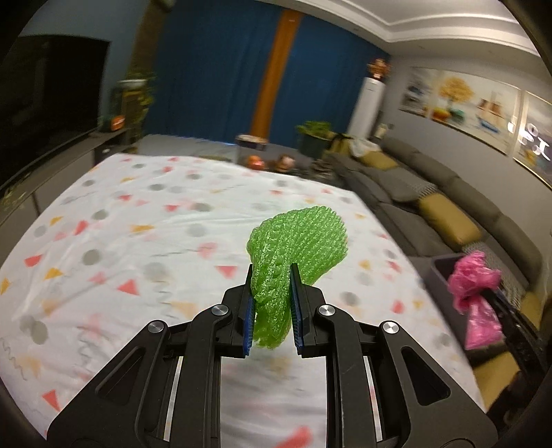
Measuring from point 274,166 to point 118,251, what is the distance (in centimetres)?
115.6

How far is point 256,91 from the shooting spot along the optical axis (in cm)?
264.5

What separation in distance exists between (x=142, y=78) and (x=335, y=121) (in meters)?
2.842

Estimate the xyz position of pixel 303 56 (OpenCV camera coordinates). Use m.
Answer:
(0.441, -2.423, 2.400)

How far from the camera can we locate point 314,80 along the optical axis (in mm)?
2641

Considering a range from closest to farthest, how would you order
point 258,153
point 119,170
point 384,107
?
point 119,170 < point 258,153 < point 384,107

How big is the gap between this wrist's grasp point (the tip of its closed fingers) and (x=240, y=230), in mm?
220

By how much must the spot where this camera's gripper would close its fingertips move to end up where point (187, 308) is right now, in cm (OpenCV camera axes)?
(-9.3, 6.3, 7.0)

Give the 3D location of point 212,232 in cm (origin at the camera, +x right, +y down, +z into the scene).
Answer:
(-9.6, 2.0, 31.9)

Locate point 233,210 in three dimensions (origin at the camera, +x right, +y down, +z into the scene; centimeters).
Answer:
(-7.5, -1.6, 38.3)

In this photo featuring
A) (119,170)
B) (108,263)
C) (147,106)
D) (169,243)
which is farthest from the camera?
(147,106)

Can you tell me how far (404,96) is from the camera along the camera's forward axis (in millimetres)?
2268

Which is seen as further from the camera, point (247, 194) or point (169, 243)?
point (247, 194)

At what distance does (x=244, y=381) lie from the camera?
0.495ft

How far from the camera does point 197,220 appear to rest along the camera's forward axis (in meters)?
0.332

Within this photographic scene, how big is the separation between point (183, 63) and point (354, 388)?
3.405 meters

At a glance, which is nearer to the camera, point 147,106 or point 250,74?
point 147,106

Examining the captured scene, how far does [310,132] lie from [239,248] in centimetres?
119.2

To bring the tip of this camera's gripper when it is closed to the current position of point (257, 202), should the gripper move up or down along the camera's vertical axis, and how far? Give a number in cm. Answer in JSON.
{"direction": "up", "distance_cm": 6.9}

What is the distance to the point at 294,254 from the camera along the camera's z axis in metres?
0.109

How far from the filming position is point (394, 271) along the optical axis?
0.354 m

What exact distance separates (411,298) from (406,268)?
0.089m

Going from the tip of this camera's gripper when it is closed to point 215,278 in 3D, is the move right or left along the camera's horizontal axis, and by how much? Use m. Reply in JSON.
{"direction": "left", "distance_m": 0.072}

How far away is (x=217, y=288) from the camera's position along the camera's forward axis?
23.6 centimetres

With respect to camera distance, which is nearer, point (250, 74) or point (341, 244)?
point (341, 244)

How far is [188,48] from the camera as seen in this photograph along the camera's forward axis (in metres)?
2.075

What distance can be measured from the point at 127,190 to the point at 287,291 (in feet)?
1.319
